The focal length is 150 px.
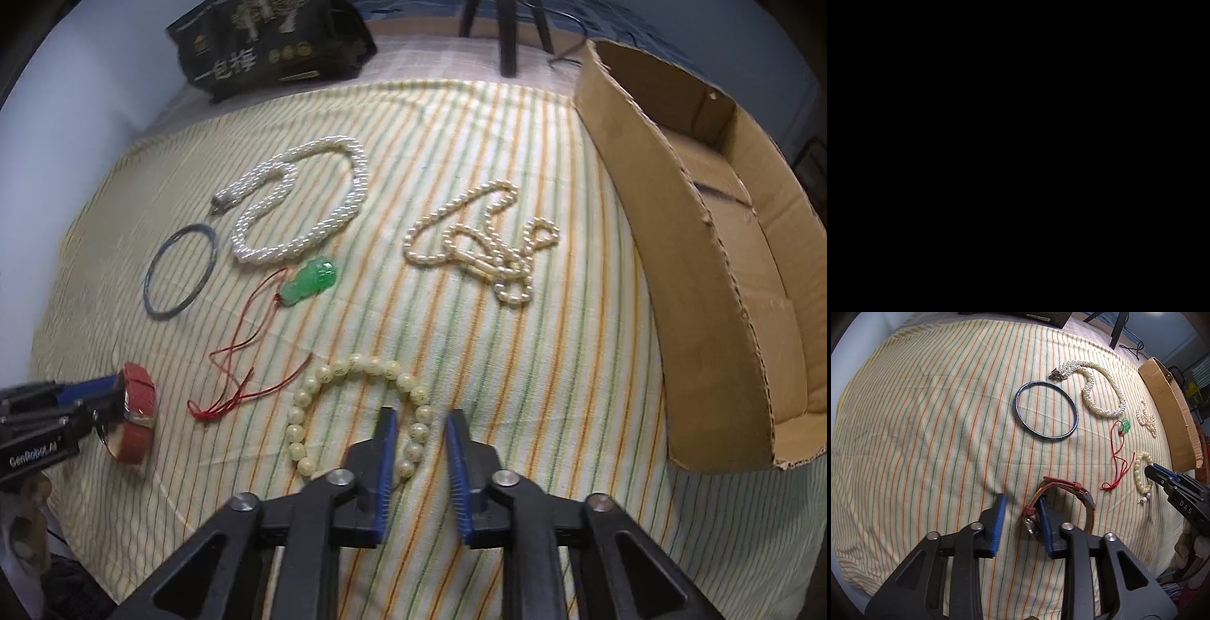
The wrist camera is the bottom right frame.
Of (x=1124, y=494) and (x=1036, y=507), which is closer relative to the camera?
(x=1036, y=507)

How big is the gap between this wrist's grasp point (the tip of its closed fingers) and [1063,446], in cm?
6.4

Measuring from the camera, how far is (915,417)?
0.11 metres

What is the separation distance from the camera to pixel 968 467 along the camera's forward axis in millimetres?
116

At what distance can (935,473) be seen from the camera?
109mm

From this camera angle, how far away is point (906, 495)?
3.93 inches

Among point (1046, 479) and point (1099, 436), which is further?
point (1099, 436)

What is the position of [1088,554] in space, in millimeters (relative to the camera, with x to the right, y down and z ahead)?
(32, 44, 53)

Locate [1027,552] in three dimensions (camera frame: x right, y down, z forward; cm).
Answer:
(0.6, 8.1, 11.2)

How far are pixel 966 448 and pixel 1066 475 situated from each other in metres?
0.09

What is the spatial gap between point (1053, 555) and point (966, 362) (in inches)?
7.66

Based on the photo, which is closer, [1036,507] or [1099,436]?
[1036,507]

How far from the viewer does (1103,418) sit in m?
0.15

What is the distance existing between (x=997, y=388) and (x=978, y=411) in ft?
0.10

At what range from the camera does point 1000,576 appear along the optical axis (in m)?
0.10

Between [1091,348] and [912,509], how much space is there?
347 millimetres

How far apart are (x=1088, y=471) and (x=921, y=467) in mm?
157

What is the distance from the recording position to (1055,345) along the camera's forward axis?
6.50 inches

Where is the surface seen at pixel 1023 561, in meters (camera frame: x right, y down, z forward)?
(0.003, 0.090, 0.110)

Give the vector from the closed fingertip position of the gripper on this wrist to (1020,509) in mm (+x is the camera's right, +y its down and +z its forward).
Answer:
(0, 5, -12)

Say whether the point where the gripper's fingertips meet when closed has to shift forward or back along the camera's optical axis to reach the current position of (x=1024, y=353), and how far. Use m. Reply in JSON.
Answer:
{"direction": "forward", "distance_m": 0.019}

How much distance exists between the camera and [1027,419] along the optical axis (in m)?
0.13

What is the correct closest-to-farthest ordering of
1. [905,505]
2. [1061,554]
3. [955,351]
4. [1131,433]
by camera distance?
[1061,554] < [905,505] < [955,351] < [1131,433]

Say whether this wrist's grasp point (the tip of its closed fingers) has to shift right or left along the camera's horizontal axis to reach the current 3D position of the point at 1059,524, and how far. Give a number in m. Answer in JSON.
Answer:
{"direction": "right", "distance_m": 0.024}

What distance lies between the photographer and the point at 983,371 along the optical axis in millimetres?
134

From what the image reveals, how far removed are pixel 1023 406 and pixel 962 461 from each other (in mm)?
76

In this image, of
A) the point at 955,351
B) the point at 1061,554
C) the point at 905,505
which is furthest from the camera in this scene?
the point at 955,351
